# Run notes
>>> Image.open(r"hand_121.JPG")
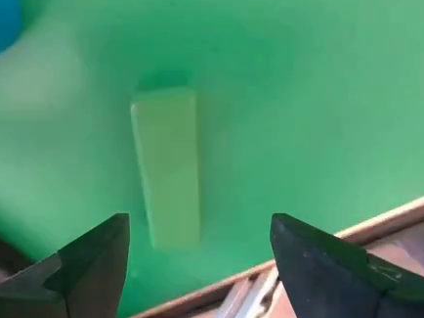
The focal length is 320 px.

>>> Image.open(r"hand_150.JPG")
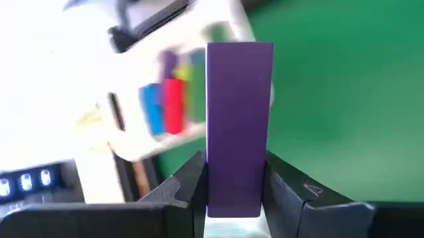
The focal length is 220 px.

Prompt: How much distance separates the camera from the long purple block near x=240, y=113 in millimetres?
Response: 86 mm

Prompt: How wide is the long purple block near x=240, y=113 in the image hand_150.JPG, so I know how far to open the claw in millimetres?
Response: 24 mm

